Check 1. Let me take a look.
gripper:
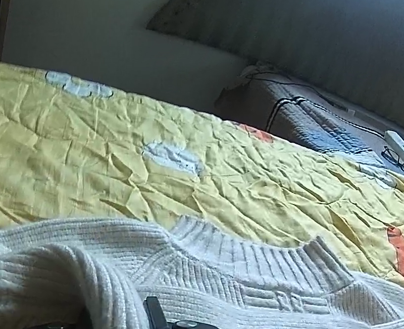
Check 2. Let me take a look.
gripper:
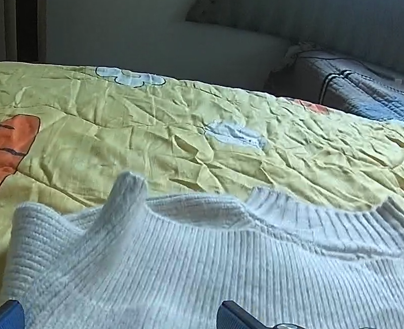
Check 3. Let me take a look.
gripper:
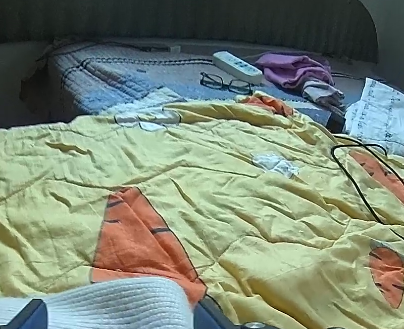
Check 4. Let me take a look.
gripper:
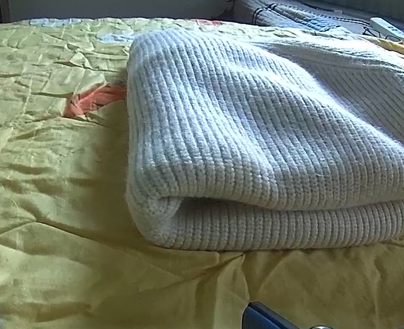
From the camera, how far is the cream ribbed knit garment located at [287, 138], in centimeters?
21.0 centimetres
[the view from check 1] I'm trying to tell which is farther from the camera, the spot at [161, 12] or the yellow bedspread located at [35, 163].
the spot at [161, 12]
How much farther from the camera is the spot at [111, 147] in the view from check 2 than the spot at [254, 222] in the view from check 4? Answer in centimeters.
14.7 centimetres
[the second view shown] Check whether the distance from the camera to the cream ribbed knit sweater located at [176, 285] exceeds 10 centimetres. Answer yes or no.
yes
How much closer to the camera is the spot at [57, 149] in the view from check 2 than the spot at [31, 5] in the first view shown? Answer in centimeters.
78.4 centimetres
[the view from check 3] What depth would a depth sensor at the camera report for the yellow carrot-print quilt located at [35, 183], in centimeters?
38.7 centimetres
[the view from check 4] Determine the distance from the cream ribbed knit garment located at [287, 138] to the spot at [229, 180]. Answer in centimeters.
5.2 centimetres
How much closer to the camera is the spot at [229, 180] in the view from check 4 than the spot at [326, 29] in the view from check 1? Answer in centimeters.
116.8 centimetres
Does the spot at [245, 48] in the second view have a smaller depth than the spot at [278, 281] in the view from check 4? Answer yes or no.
no
